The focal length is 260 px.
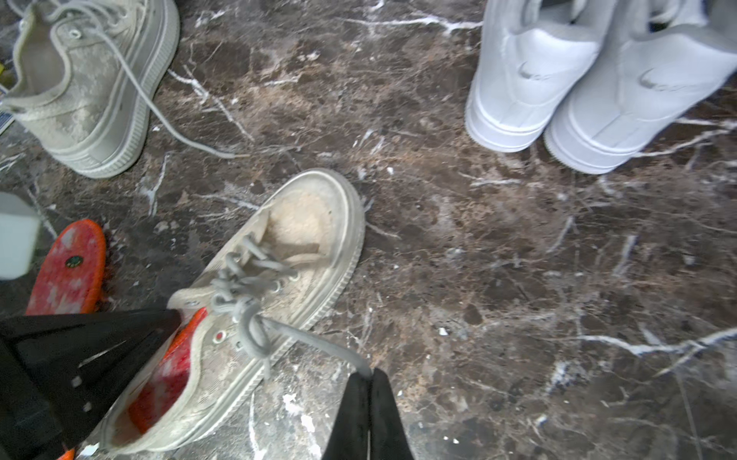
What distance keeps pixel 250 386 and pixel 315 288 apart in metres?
0.084

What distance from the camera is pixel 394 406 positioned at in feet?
0.249

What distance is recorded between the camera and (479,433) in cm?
21.0

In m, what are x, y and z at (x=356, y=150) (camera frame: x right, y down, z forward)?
(-0.009, -0.088, 0.283)

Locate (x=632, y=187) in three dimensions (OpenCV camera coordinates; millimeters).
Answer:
(257, -44, 248)

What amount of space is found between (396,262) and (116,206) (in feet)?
1.049

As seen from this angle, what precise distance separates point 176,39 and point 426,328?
453mm

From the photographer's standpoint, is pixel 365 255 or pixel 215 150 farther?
pixel 215 150

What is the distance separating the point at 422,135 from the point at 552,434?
0.904 ft

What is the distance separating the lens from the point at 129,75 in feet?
0.911

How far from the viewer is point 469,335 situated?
229 mm

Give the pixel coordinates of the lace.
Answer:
(316, 342)

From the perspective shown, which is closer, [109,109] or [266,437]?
[266,437]

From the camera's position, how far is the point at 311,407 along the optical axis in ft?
0.740

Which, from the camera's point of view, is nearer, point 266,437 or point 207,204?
point 266,437

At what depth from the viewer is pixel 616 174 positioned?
0.252 m

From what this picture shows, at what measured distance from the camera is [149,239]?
279mm

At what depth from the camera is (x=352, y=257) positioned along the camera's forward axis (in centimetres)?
23.7
